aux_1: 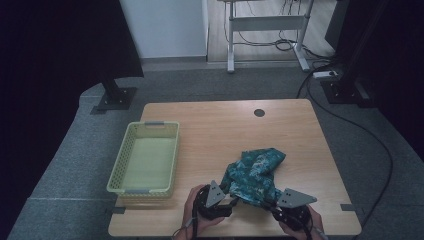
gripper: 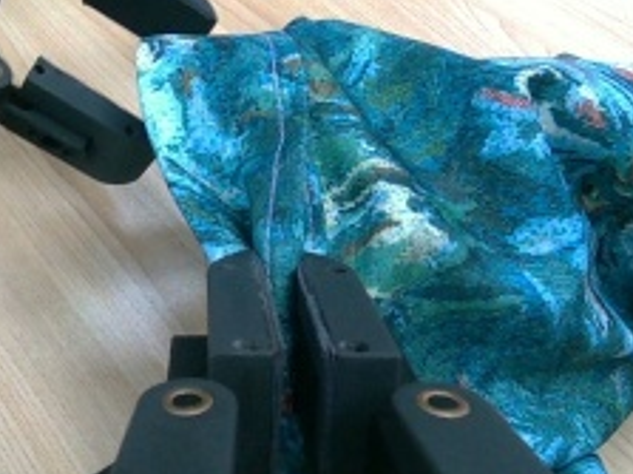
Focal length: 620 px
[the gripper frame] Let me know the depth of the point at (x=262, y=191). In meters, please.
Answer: 0.120
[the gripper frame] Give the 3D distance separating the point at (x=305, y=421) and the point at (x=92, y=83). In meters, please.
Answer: 0.232
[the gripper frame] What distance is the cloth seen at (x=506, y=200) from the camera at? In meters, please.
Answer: 0.154
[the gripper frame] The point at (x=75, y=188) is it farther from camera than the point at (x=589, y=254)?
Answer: Yes.
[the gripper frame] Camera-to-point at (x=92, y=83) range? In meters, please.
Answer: 0.274
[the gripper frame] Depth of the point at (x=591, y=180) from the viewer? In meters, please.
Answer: 0.170
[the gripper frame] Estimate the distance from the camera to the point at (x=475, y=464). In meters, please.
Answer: 0.064
